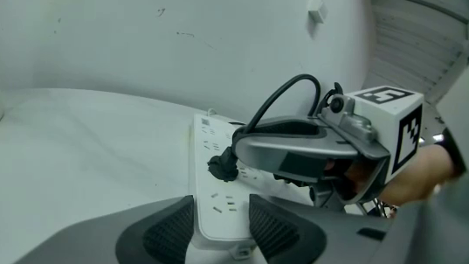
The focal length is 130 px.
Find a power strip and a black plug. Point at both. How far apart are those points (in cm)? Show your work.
Power strip: at (220, 203), depth ≈ 10.3 cm
Black plug: at (223, 166), depth ≈ 12.0 cm
Difference in the image plane ≈ 2.8 cm
Depth difference = 12.0 - 10.3 = 1.7 cm
Total distance = √(difference in the image plane² + depth difference²) = √(2.8² + 1.7²) = 3.3 cm
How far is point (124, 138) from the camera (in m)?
0.165
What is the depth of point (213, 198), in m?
0.104
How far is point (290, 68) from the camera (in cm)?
50.9
